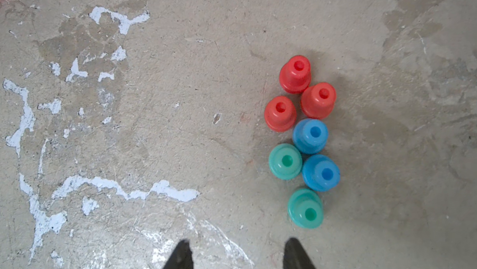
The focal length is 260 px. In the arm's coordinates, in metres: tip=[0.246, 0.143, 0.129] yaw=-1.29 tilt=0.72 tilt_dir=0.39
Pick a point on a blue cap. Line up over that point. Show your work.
Blue cap: at (321, 177)
Going straight down, the gripper lands at: (251, 212)
Offset right in the image ≈ 0.050 m
Offset up in the image ≈ 0.025 m
Image right, in the arm's axes = (cos(yaw), sin(yaw)) = (cos(-1.29), sin(-1.29)) = (0.277, -0.961)
Image up, in the arm's axes = (-sin(yaw), cos(yaw)) = (0.961, 0.277)
Move = offset right * image right + offset up * image up = 0.050 * (0.277, -0.961) + 0.025 * (0.961, 0.277) = (0.038, -0.041) m
Goal = tip + move = (0.246, 0.143) + (0.038, -0.041) = (0.284, 0.102) m
Distance to move = sqrt(0.038^2 + (-0.041)^2) = 0.056 m
Lined up before the move (within 0.02 m)? 0.056 >= 0.02, so no
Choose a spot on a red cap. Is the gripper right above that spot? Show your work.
Red cap: at (280, 113)
Going straight down, the gripper lands at: (251, 212)
Offset right in the image ≈ 0.023 m
Offset up in the image ≈ 0.066 m
Image right, in the arm's axes = (cos(yaw), sin(yaw)) = (cos(-1.29), sin(-1.29)) = (0.277, -0.961)
Image up, in the arm's axes = (-sin(yaw), cos(yaw)) = (0.961, 0.277)
Move = offset right * image right + offset up * image up = 0.023 * (0.277, -0.961) + 0.066 * (0.961, 0.277) = (0.070, -0.004) m
Goal = tip + move = (0.246, 0.143) + (0.070, -0.004) = (0.316, 0.139) m
Distance to move = sqrt(0.070^2 + (-0.004)^2) = 0.070 m
Lined up (within 0.02 m)? 0.070 >= 0.02, so no
